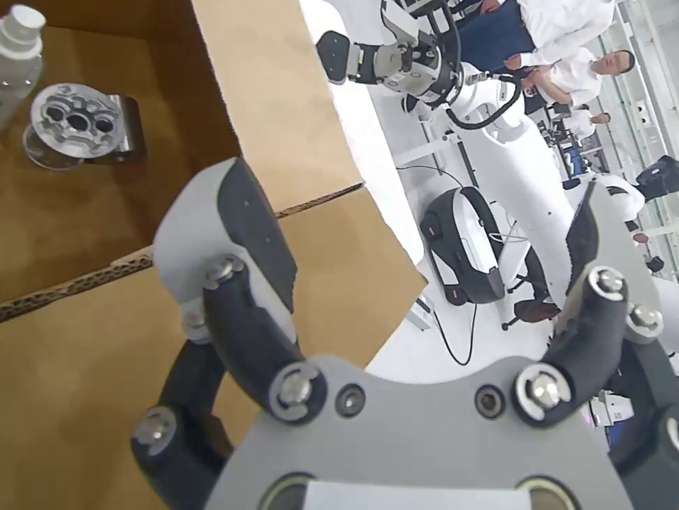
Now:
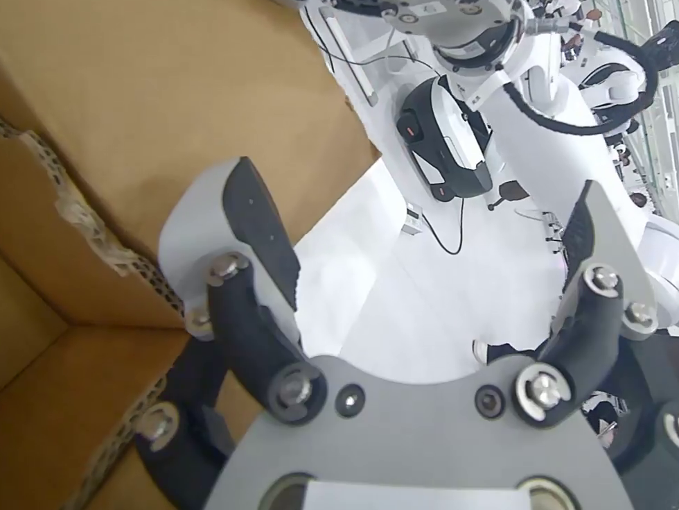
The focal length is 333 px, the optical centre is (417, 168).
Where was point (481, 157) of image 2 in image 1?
[495, 263]
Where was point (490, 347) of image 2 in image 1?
hidden
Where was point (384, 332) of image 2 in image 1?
hidden
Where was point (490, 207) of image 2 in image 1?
[504, 326]
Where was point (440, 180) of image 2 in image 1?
[454, 281]
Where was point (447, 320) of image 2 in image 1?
hidden
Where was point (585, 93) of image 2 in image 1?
hidden
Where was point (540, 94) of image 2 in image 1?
[505, 156]
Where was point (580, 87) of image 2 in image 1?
hidden
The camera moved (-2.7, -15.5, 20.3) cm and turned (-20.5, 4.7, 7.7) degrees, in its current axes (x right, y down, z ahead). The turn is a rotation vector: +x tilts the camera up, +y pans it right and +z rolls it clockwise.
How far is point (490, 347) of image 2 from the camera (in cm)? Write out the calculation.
In image 1: hidden, so can't triangulate
Depth: about 215.0 cm
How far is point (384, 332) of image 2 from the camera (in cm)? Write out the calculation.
In image 1: hidden, so can't triangulate
Depth: about 150.7 cm
